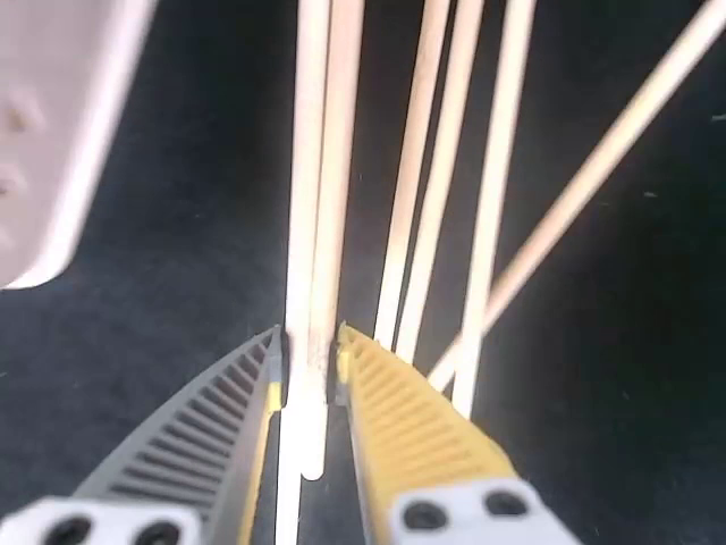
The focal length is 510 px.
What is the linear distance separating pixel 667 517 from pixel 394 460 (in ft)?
0.459

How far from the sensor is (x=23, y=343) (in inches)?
6.89

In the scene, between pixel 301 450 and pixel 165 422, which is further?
pixel 301 450

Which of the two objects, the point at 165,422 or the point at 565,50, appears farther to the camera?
the point at 565,50

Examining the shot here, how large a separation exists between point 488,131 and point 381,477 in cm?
9.8

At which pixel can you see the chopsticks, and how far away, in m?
[320, 170], 0.121 m

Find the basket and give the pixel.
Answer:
(58, 125)

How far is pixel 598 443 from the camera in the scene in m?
0.167

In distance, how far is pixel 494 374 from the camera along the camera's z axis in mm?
164

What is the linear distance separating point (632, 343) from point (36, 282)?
7.38 inches

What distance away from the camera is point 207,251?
6.30 inches

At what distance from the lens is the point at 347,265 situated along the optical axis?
158 millimetres

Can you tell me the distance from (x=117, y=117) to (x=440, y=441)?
126mm

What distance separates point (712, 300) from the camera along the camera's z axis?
0.495ft

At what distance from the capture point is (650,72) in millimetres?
135

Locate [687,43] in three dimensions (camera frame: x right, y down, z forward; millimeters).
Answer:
(87, -57, 132)

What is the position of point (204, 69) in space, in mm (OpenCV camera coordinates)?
(-40, -54, 144)

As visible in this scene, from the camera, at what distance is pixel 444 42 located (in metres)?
0.137
